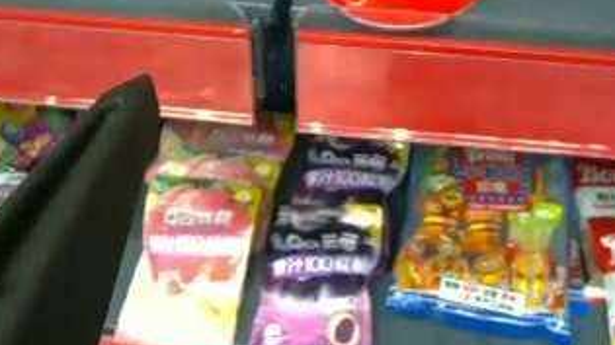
Input: Give me the range from the camera to the spot at <225, 153>. Answer in cm. Roughly is fine. Reply in plain English.
Output: Roughly 68 cm from the viewpoint.
Input: Which one is deeper in the image, the spot at <578, 73> or the spot at <123, 135>? Reply in plain English.
Output: The spot at <578, 73> sits farther back.
Input: The spot at <6, 271> is how far from the camera in cm? Roughly is fine. Reply in plain English.
Output: About 9 cm.
Input: Give the depth of the spot at <328, 195> relative to the camera. Answer in cm. Roughly is fine. Reply in plain English.
Output: Roughly 65 cm.
Input: Tell me how far into the scene the spot at <325, 203> sits, measured from the camera. Answer in cm. Roughly is fine. Reply in plain English.
Output: It's about 65 cm away.
Input: Need depth of the spot at <219, 254> from the camera. Answer in cm. Roughly is fine. Reply in plain English.
Output: Approximately 62 cm.
